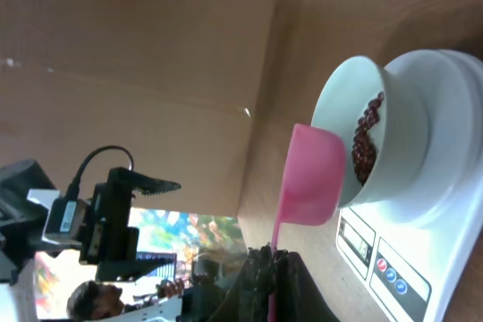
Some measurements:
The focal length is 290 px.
sideways and vertical correction to aim the gripper at the bowl near [359, 80] in meters?
0.07 m right and 0.03 m up.
Please say if the scale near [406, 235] is on the left or right of the tool.
Right.
How far must the jaws travel forward to reach the level of the scale in meters?
Around 0.11 m.
